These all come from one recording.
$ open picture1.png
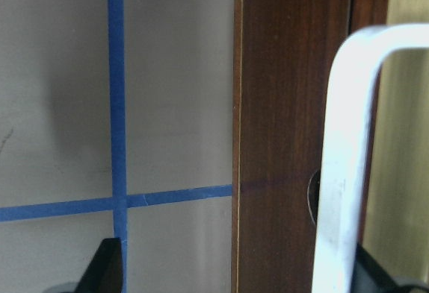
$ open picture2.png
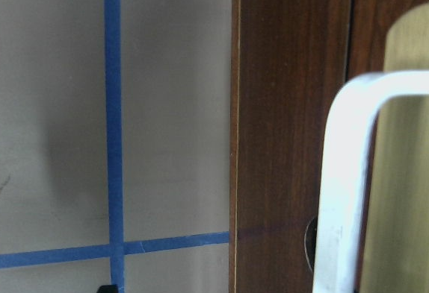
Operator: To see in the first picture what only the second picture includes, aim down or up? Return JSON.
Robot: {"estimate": "up"}
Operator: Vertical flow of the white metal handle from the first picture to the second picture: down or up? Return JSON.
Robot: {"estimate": "down"}
